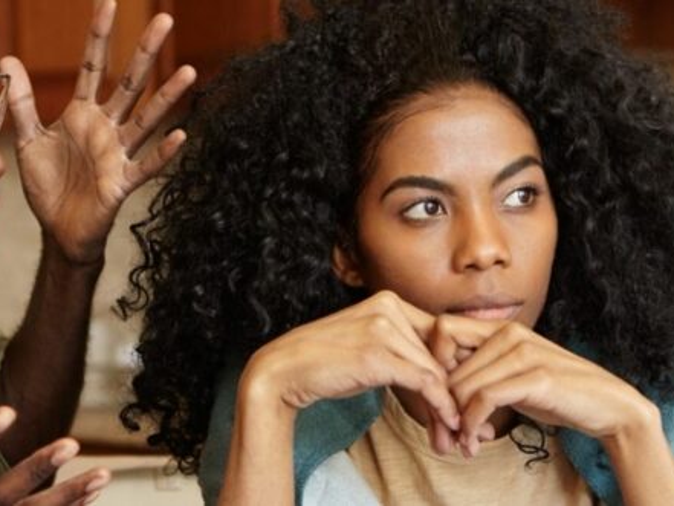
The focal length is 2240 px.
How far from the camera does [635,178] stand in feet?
5.66

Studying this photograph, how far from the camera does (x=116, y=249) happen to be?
13.0ft

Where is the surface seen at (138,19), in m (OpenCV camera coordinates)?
(-0.31, -0.36, 3.47)

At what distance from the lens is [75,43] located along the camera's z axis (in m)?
3.55

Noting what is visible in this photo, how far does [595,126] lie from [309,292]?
251 millimetres

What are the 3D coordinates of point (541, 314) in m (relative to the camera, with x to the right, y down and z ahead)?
(0.16, 0.05, 1.76)

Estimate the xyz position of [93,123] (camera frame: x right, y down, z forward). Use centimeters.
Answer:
(-21, -11, 193)

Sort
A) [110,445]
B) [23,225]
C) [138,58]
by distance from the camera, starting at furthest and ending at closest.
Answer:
[23,225], [110,445], [138,58]

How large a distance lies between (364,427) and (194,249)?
21 cm

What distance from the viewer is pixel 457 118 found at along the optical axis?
1.63m

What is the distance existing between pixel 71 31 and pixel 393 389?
6.27ft

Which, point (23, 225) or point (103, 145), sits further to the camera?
point (23, 225)

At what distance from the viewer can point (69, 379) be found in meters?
1.98

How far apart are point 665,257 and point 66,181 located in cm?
52

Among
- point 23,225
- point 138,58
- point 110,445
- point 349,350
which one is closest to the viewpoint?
point 349,350

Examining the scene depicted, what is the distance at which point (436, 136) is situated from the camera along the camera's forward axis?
163 cm

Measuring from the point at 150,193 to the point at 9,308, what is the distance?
0.54 metres

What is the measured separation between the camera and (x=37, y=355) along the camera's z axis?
1.98 meters

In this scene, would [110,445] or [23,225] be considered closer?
[110,445]

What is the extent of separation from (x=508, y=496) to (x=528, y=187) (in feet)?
0.83

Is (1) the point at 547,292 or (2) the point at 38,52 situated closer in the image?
(1) the point at 547,292

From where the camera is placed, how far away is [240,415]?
1581 mm

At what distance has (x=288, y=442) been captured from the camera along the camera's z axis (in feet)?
5.21
